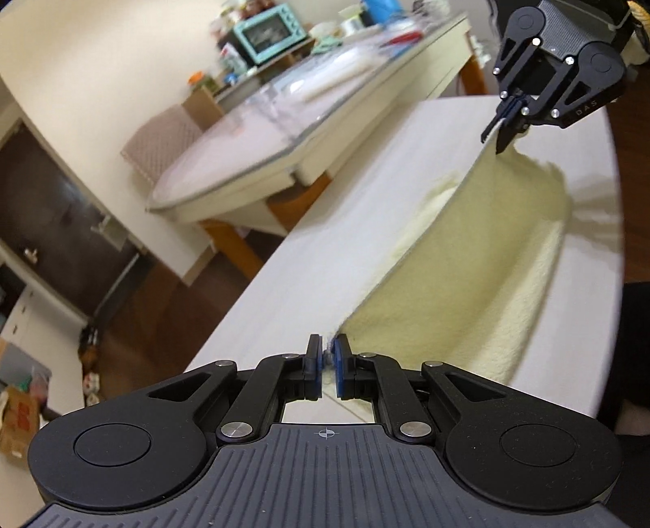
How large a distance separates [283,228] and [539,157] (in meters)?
0.403

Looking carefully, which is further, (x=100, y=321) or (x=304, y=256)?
(x=100, y=321)

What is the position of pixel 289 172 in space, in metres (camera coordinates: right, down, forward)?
(-0.052, -0.131, 0.401)

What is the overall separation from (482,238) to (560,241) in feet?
0.279

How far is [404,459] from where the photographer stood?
0.049m

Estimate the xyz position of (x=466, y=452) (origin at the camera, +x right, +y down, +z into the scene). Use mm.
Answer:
(28, 36, 48)

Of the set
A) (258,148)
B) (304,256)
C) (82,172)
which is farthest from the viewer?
(82,172)

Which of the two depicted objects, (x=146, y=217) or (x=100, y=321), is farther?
(x=100, y=321)

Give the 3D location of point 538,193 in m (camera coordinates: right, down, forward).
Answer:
(0.200, -0.071, 0.231)

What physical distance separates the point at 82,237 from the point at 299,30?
268.4 centimetres

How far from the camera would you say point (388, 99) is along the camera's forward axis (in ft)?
1.629

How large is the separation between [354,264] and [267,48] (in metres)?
1.764

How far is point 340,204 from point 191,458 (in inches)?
15.09

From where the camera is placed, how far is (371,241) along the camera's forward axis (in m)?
0.329

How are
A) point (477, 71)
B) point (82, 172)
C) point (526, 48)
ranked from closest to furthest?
point (526, 48) → point (477, 71) → point (82, 172)

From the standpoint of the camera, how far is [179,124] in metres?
1.421

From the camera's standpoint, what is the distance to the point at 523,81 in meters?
0.175

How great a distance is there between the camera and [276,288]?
35.9 cm

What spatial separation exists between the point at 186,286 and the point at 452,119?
6.215 ft

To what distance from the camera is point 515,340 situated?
18.7cm

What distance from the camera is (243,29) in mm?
1298

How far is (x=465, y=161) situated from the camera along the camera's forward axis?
1.096ft
